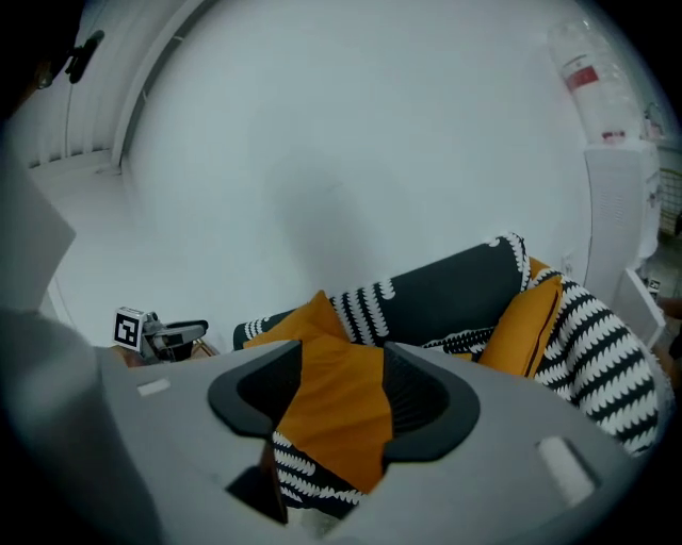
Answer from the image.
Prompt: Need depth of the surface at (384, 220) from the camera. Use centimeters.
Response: 50.1 cm.

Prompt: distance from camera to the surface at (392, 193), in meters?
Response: 0.460 m.

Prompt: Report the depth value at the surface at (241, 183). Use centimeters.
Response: 56.4 cm.

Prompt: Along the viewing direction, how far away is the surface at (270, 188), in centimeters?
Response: 54.8 cm.

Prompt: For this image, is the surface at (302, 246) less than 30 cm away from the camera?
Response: Nope.

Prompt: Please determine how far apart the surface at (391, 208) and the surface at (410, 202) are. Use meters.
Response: 0.062 m.

